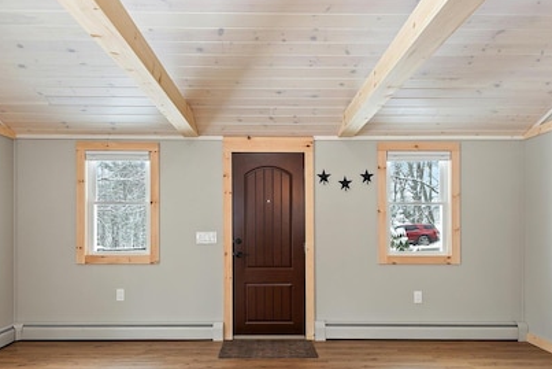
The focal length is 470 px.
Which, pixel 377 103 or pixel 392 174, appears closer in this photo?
pixel 377 103

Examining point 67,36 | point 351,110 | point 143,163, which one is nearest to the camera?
point 67,36

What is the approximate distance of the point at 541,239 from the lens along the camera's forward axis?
4.72m

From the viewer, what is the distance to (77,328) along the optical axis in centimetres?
474

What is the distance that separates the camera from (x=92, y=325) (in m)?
4.76

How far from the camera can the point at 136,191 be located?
5.03 m

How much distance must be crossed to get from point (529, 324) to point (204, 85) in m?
4.01

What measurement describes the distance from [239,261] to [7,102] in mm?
2702

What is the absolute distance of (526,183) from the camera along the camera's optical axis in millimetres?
5046

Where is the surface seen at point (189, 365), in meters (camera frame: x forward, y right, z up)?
(3.92, -0.74, -1.55)

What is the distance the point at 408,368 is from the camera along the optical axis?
389 cm

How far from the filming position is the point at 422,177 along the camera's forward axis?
5.21 metres

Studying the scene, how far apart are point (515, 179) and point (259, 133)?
2.74 m

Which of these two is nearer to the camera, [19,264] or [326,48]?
[326,48]

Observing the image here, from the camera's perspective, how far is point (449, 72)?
4.03 meters

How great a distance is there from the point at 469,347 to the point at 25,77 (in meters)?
4.76

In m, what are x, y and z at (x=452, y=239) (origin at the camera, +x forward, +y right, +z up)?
(5.04, 1.86, -0.59)

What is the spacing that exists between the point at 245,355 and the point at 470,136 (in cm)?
323

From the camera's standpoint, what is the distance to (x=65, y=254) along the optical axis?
4.82 meters

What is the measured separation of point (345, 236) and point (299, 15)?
2.46 metres

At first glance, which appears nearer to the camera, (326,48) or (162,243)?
(326,48)

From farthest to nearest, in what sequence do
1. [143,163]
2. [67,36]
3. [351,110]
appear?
1. [143,163]
2. [351,110]
3. [67,36]

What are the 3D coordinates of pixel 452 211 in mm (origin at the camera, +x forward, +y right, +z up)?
(5071, 1862, -300)
